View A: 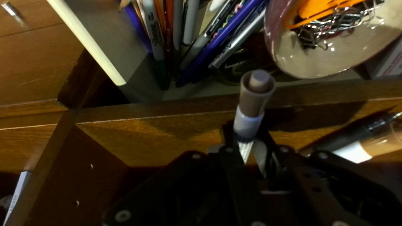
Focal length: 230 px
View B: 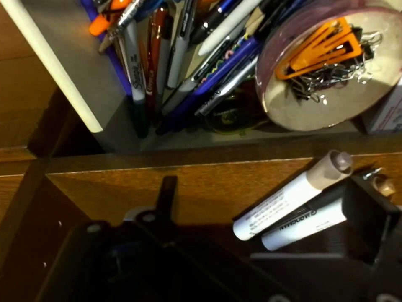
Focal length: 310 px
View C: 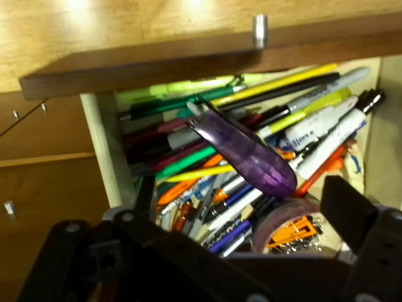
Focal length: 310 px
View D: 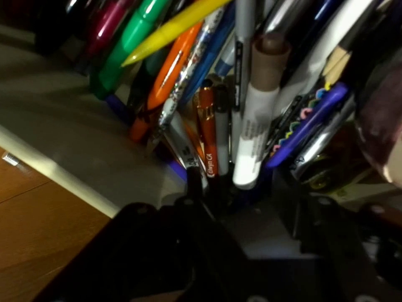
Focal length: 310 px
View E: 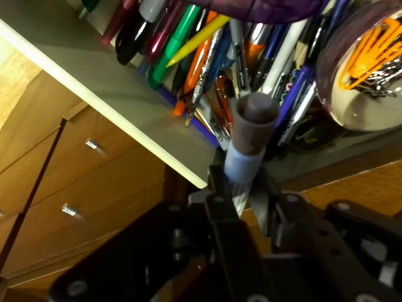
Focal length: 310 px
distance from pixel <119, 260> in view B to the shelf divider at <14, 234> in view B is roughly 12.6 centimeters
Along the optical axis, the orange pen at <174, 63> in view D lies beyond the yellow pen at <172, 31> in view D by 3.4 centimeters.
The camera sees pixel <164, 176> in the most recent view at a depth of 32.3 centimeters.
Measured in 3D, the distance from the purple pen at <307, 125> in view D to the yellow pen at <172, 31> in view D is 10.4 centimeters.
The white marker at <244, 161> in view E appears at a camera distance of 13.7 centimeters.
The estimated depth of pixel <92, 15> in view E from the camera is 26.0 centimeters.
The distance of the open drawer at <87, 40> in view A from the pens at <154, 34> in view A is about 6.7 centimeters.
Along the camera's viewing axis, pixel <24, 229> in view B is 20.5 centimeters out.
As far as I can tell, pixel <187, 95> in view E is 29.9 centimeters from the camera.
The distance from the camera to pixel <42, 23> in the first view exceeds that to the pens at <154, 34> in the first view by 5.0 centimeters.
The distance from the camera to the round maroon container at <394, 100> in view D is 13.9 centimeters.
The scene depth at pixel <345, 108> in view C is 34.3 centimeters.
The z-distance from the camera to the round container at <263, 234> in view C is 34.2 centimeters.
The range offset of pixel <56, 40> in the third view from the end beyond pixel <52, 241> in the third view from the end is 114.3 centimeters.
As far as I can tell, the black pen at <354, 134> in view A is 15.1 centimeters from the camera.
